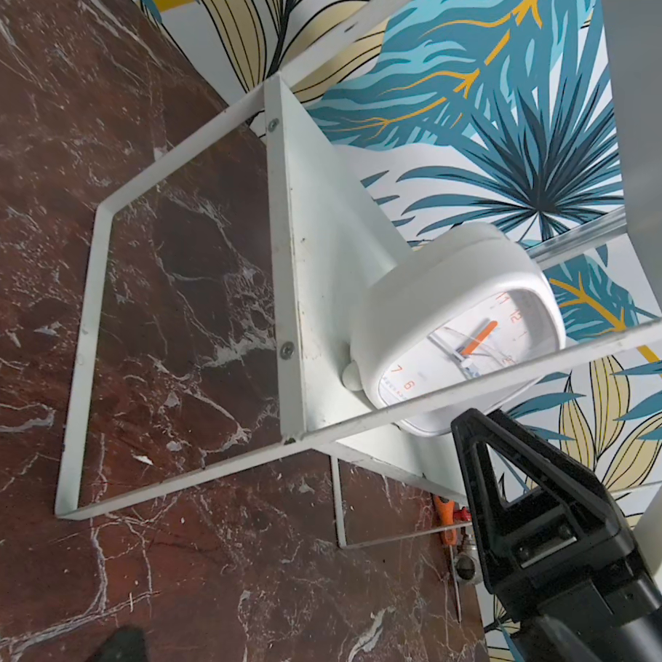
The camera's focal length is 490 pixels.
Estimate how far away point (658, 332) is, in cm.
13.8
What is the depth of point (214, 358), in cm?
40.8
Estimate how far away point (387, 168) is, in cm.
72.2
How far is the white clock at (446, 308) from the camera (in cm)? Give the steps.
True span ≈ 8.4 cm
Edges: (351, 341), (543, 275)
Span in pixels = sqrt((543 - 351)^2 + (341 - 275)^2) = 203 px
Distance from the camera = focal length * true span / span in pixels = 490 * 8.4 / 203 = 20.3 cm
